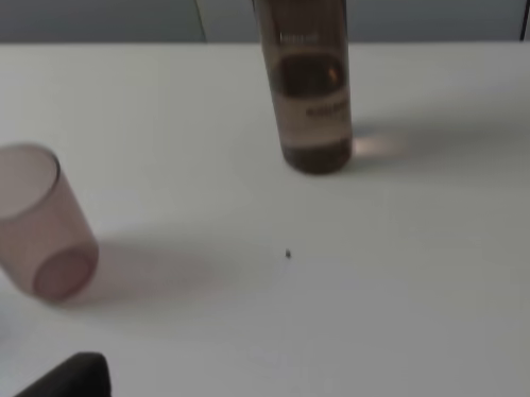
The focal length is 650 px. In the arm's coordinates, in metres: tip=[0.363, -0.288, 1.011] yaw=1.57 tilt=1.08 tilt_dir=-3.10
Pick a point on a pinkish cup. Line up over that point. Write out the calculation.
Pinkish cup: pixel (37, 226)
Going straight down, the gripper lands: below the picture
Error right in the picture ≈ -0.199 m
Error up in the picture ≈ 0.195 m
Picture right, in the arm's axes = (cos(yaw), sin(yaw)) = (cos(1.57), sin(1.57)) = (0.001, 1.000)
Picture up, in the arm's axes = (-sin(yaw), cos(yaw)) = (-1.000, 0.001)
Move = error right · picture right + error up · picture up = -0.199 · (0.001, 1.000) + 0.195 · (-1.000, 0.001) = (-0.195, -0.199) m
Target = tip + move = (0.363, -0.288) + (-0.195, -0.199) = (0.168, -0.487) m
Length of the move = √((-0.195)² + (-0.199)²) = 0.279 m
Lined up before the move (within 0.02 m)? 0.279 ≥ 0.02, so no
